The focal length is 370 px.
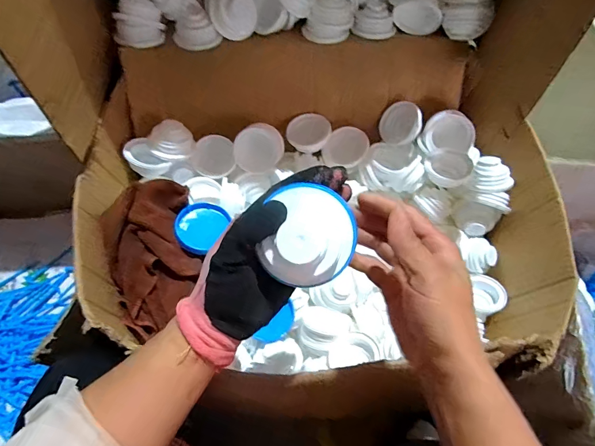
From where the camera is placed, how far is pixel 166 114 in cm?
61.0

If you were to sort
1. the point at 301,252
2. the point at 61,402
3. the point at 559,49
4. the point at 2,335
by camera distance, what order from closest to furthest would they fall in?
1. the point at 301,252
2. the point at 61,402
3. the point at 559,49
4. the point at 2,335

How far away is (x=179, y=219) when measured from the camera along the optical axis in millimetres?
527

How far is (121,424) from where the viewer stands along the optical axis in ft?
0.894

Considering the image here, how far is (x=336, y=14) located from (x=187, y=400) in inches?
22.15

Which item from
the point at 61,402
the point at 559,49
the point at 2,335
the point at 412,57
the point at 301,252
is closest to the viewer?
the point at 301,252

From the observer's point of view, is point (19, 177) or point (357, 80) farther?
point (19, 177)

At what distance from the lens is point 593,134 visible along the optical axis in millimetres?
1168

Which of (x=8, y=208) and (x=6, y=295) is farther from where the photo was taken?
(x=8, y=208)

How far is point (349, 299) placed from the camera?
23.01 inches

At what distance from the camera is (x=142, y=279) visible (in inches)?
19.22

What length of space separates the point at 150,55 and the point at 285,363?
0.508 m

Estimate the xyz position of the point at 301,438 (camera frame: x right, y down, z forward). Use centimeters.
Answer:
(0.7, 38.7, 66.8)

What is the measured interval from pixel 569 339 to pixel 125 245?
58.0cm

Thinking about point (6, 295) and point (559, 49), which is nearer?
point (559, 49)

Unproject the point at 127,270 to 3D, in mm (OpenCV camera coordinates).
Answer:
(-222, 62, 486)

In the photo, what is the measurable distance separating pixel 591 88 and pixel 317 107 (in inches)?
41.96

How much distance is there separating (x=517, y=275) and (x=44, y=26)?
0.686 m

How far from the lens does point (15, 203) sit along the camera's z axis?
2.759 ft

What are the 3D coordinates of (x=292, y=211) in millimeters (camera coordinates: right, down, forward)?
(-4, -8, 265)

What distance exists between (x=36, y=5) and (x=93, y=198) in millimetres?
220

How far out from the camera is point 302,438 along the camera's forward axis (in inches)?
26.30

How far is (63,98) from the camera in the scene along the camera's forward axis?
1.453ft
